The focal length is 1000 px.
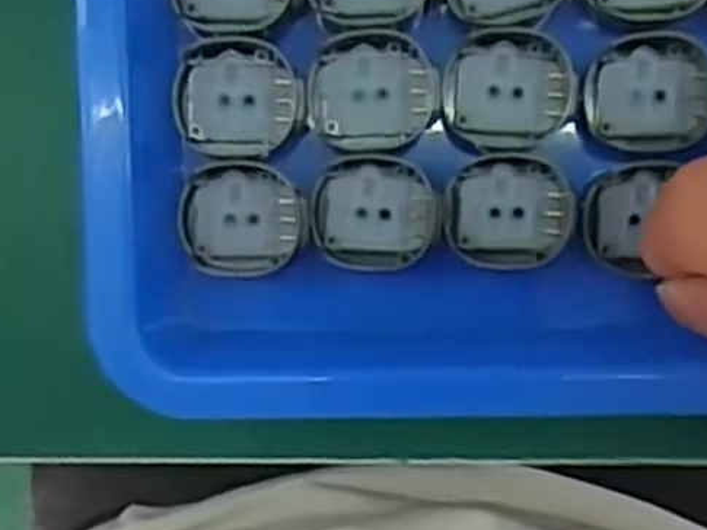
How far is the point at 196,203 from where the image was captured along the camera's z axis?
229 millimetres

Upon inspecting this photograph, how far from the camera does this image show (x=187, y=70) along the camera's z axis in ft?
0.744

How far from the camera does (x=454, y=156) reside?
0.228 m

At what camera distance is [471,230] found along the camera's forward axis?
22.8 cm

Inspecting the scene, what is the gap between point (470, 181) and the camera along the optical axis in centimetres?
22.8

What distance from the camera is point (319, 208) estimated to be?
22.8 cm

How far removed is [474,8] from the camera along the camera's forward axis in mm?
226

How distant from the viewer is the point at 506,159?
22.8cm

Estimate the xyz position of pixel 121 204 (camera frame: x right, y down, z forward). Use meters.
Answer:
(-0.049, -0.013, 0.215)

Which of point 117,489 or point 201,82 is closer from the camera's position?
point 201,82

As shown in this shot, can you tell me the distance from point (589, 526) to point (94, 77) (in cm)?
27.2

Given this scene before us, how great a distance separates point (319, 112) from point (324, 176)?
14 millimetres

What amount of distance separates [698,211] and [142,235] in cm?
11.3

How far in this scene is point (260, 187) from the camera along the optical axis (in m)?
0.229

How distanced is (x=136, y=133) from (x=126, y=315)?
0.039 meters

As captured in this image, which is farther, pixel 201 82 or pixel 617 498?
pixel 617 498

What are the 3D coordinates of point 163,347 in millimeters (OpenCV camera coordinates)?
(-41, 18, 217)

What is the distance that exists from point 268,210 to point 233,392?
0.042 m

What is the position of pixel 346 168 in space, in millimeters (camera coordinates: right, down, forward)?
(-2, -21, 228)

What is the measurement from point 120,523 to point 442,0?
24.7cm
